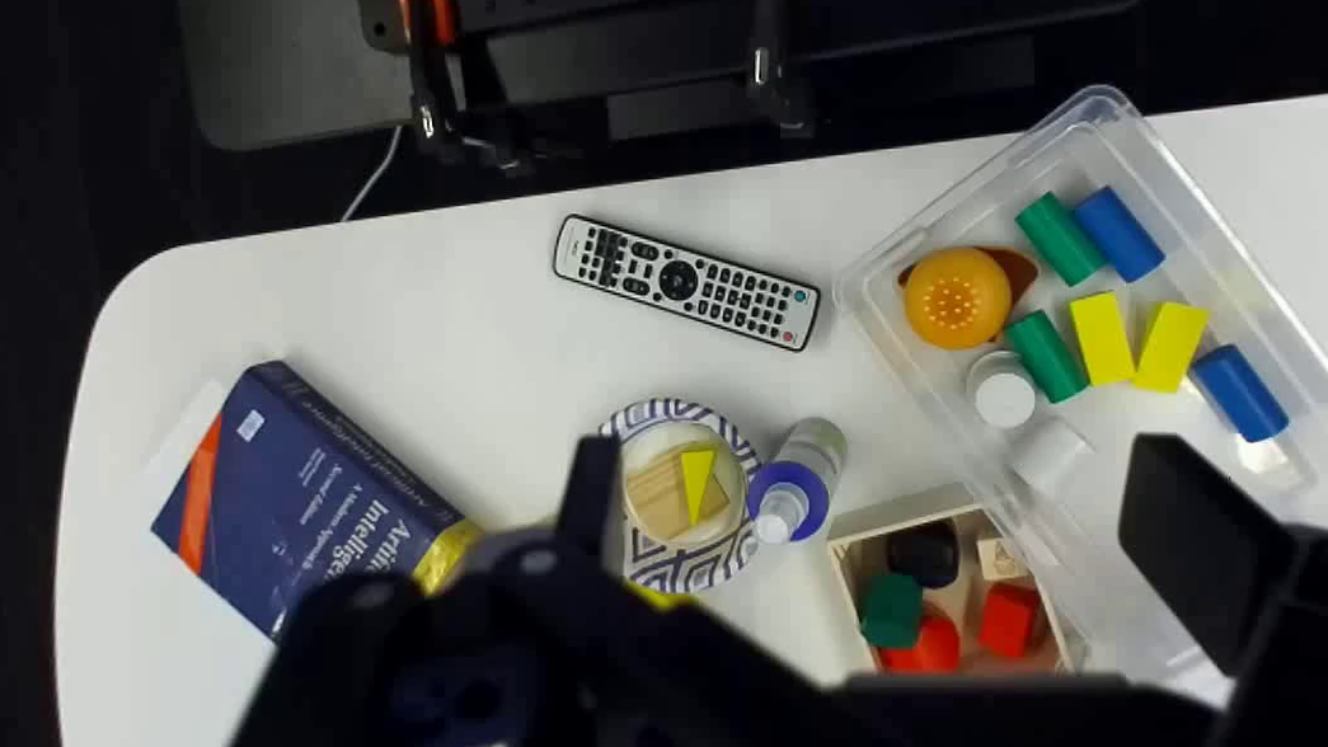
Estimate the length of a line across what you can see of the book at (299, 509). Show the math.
True span ≈ 19.1 cm
Edge pixels: (223, 600), (364, 433)
Span in pixels = √((364 − 223)² + (600 − 433)²) = 219 px
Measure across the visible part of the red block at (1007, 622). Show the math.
True span ≈ 5.2 cm
Edge pixels: (1003, 658), (1013, 585)
Span in pixels = √((1013 − 1003)² + (658 − 585)²) = 74 px
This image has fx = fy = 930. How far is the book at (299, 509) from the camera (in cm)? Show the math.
Distance from the camera = focal length × true span / span in pixels = 930 × 19.1 / 219 = 81.1 cm
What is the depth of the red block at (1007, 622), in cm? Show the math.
Distance from the camera = focal length × true span / span in pixels = 930 × 5.2 / 74 = 65.4 cm
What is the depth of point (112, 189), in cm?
176.5
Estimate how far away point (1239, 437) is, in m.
0.629
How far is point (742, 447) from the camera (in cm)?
69.0
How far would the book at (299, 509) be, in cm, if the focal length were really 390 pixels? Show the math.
Distance from the camera = focal length × true span / span in pixels = 390 × 19.1 / 219 = 34.0 cm
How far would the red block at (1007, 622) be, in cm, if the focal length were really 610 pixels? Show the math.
Distance from the camera = focal length × true span / span in pixels = 610 × 5.2 / 74 = 42.9 cm
